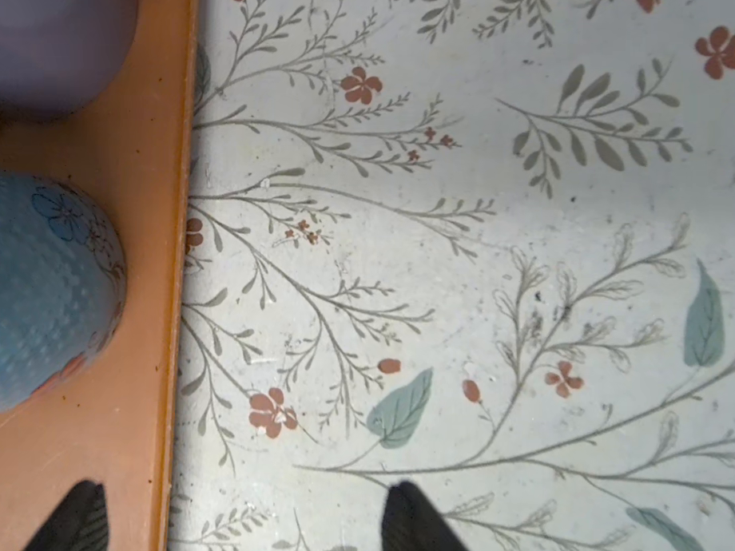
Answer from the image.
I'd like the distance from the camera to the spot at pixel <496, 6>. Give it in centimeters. 21 cm
